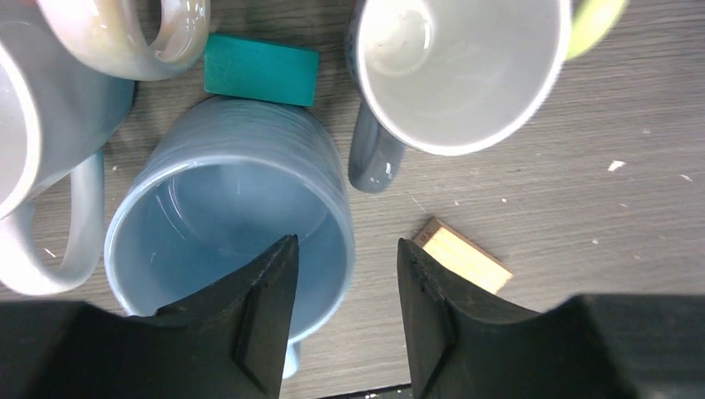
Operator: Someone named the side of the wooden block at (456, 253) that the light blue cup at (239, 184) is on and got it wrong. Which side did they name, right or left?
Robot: Right.
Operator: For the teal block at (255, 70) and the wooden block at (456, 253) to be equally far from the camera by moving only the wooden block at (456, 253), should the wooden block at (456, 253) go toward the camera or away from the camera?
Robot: Toward the camera.
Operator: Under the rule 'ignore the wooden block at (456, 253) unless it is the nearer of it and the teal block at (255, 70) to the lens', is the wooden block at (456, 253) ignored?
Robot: Yes.
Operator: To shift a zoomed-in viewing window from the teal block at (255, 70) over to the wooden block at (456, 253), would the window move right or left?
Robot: Right.
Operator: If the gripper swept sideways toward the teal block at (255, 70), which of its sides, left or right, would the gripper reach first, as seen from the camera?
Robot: Right.
